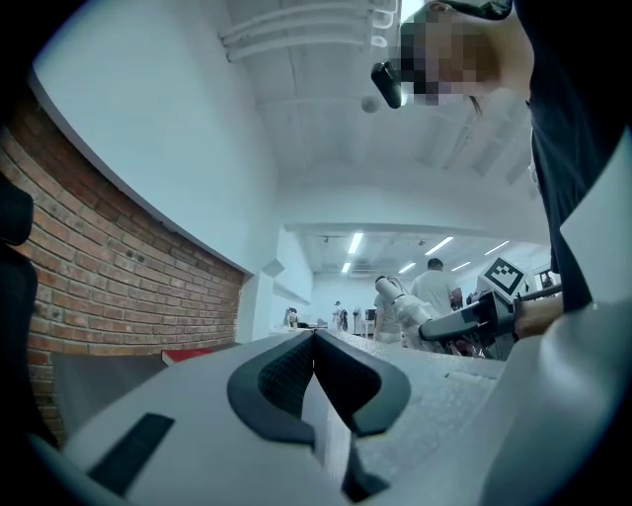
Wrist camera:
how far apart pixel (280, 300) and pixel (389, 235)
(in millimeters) 3322
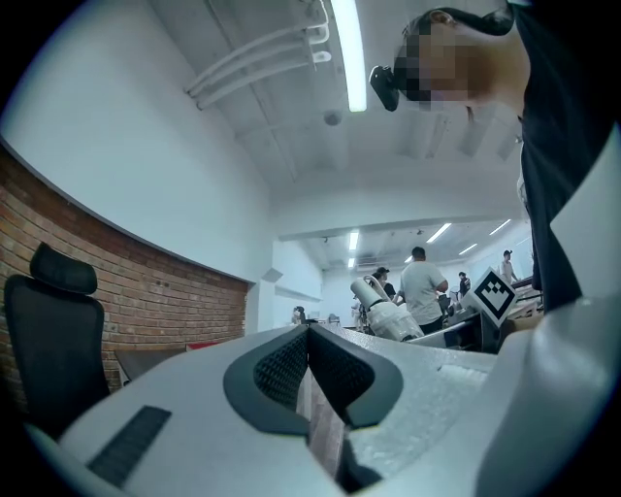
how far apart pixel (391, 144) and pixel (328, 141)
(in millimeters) 1116
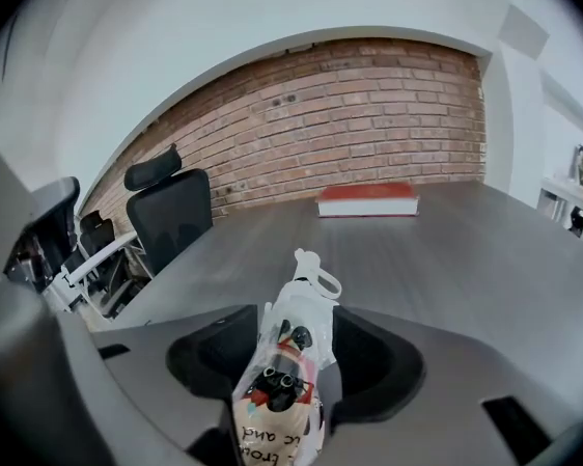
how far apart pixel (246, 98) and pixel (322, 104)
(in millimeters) 376
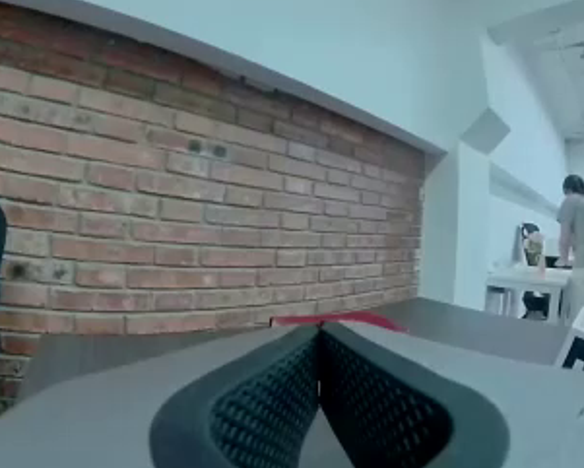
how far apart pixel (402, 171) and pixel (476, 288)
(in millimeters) 777
